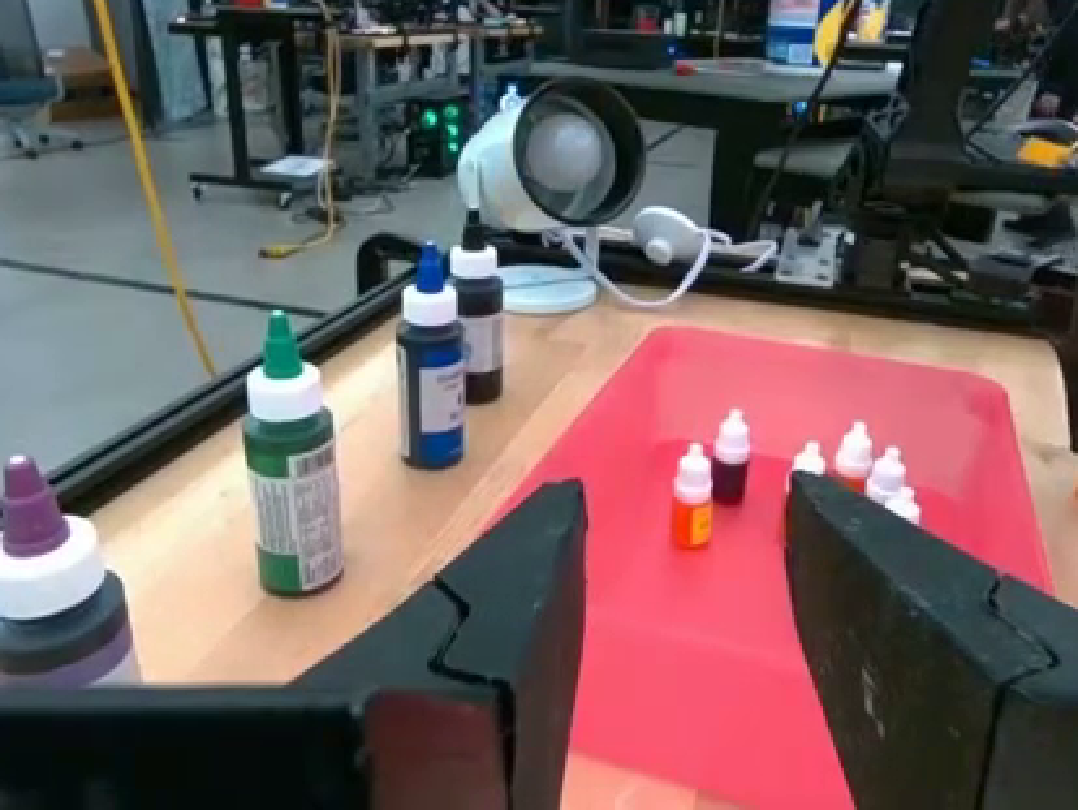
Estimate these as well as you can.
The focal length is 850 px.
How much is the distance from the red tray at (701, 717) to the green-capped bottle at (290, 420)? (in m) 0.182
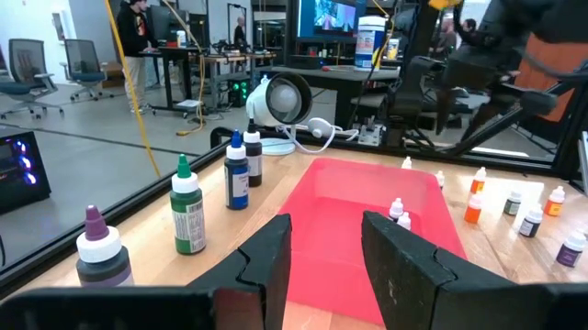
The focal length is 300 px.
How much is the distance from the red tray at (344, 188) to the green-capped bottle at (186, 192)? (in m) 0.245
